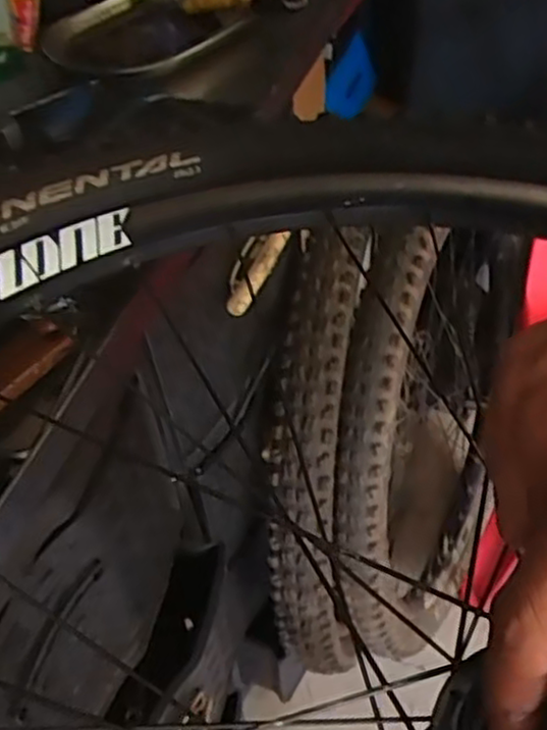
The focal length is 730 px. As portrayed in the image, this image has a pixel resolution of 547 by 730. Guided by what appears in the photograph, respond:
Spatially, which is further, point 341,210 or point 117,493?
point 117,493

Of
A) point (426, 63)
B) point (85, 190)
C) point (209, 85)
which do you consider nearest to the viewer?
point (85, 190)

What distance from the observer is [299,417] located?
70.0 centimetres

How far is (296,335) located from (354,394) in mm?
82

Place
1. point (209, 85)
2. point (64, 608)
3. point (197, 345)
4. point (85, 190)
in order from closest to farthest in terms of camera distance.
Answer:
point (85, 190) < point (64, 608) < point (197, 345) < point (209, 85)

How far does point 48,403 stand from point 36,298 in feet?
0.202

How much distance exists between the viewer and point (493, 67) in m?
1.320

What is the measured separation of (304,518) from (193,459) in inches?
5.37

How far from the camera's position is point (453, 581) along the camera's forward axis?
1.128 meters

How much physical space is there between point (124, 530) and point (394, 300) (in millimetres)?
361

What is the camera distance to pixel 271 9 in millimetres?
674

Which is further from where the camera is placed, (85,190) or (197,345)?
(197,345)

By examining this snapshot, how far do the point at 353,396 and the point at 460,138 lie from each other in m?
0.331

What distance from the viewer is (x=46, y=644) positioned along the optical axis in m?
0.425

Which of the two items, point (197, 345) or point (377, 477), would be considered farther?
point (377, 477)

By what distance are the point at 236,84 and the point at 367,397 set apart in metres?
0.323

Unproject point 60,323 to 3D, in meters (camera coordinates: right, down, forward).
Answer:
(-0.121, -0.023, 0.418)

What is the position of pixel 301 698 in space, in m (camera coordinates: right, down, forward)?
(0.040, 0.488, 1.069)

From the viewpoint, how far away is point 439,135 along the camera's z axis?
1.458 feet

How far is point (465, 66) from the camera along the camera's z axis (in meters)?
1.312

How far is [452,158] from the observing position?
17.14 inches

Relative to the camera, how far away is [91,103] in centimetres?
58.9

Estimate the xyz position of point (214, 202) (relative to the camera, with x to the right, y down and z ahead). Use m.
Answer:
(-0.033, -0.092, 0.415)
